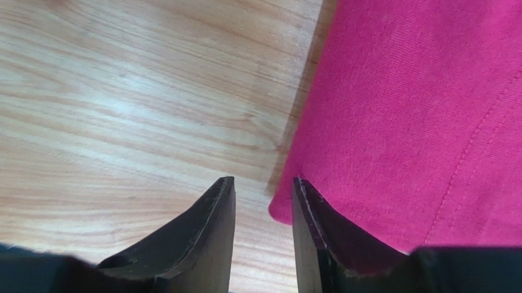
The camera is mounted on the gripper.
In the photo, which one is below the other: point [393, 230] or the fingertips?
Point [393, 230]

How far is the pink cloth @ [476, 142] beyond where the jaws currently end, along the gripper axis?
20 mm

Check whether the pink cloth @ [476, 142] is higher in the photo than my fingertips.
Yes

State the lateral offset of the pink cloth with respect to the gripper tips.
Right by 87 mm

